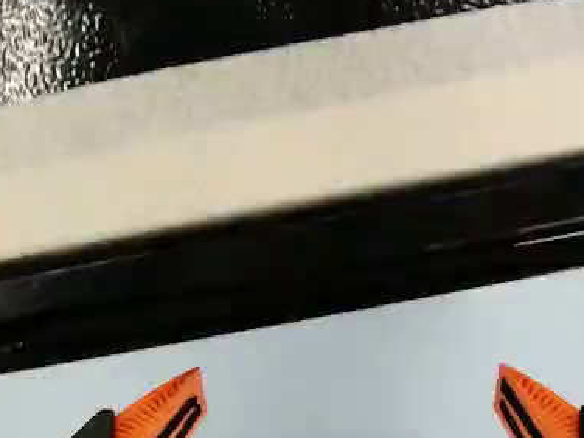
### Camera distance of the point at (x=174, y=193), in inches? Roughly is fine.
6in

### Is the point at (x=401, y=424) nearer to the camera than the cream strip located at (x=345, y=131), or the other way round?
the cream strip located at (x=345, y=131)

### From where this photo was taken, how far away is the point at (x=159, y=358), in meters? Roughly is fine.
0.94m

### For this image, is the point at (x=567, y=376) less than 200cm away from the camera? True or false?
true

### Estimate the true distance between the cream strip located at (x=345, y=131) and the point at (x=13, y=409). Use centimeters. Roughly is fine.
124cm

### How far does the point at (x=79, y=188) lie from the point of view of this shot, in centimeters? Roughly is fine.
15cm

